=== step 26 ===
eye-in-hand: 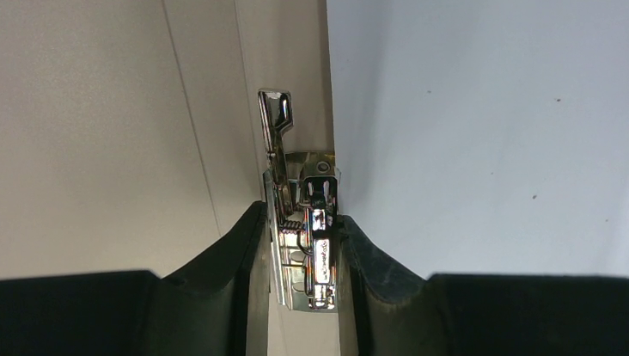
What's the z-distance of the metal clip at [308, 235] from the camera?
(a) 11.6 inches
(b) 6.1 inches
(b) 6.1 inches
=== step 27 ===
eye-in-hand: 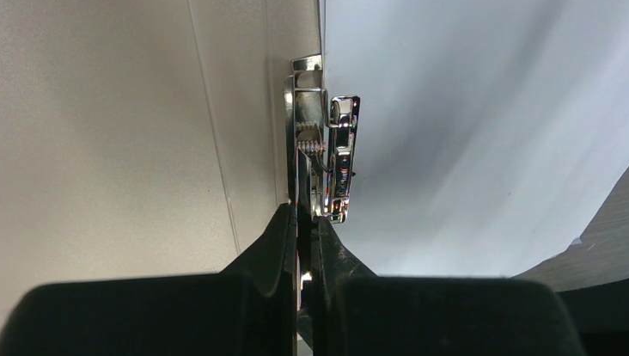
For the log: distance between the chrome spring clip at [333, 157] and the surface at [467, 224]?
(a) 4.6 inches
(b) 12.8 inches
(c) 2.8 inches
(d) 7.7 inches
(a) 4.6 inches
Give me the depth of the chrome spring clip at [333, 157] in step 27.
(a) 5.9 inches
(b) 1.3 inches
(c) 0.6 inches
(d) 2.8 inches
(a) 5.9 inches
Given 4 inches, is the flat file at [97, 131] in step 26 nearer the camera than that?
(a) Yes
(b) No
(b) No
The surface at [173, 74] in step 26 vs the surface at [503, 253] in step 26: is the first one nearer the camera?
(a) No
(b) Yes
(b) Yes
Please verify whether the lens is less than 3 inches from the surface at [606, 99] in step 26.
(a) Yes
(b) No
(b) No
